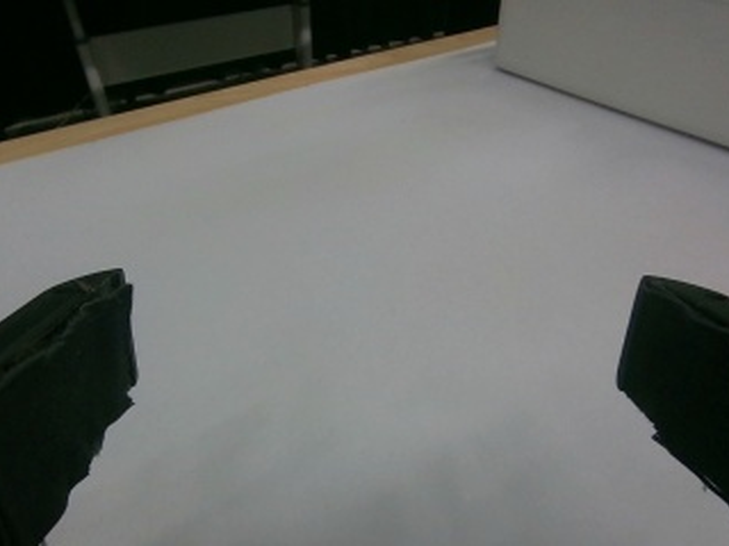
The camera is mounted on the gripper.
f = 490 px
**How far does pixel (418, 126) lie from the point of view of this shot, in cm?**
39.5 cm.

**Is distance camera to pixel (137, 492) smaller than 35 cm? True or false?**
True.

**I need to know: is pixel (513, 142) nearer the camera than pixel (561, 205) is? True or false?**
False.

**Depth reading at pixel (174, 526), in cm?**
15.7 cm.

